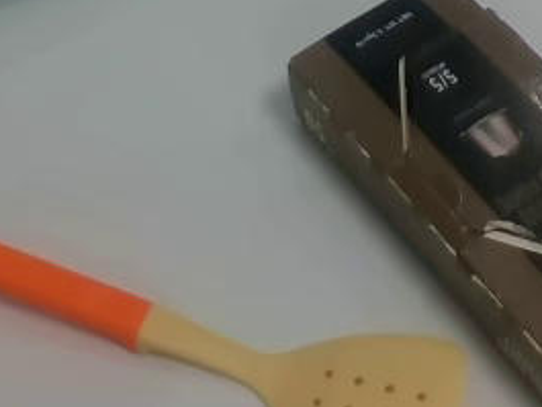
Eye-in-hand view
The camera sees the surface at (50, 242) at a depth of 43.3 cm.
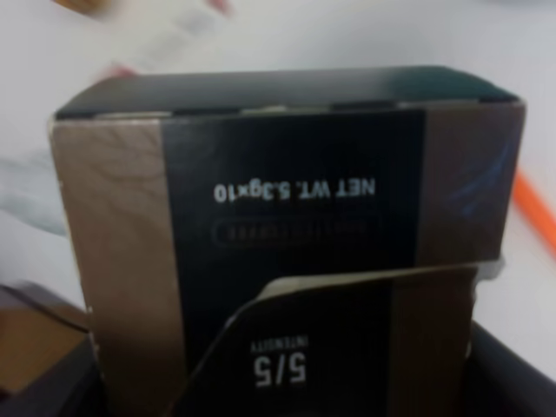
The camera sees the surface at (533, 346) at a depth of 32.6 cm.
